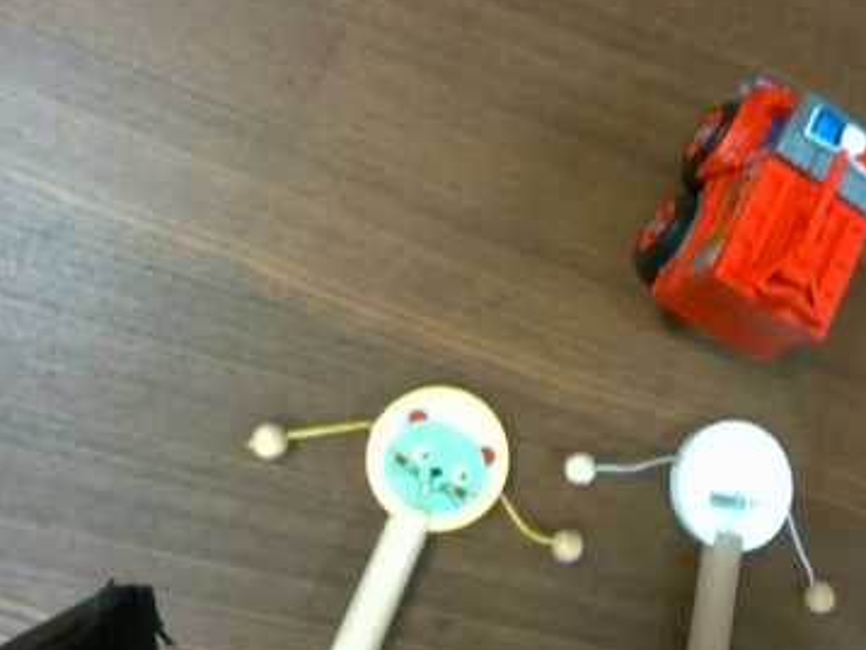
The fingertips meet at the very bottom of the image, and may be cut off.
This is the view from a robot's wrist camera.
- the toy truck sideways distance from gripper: 66 mm to the right
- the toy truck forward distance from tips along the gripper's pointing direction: 166 mm
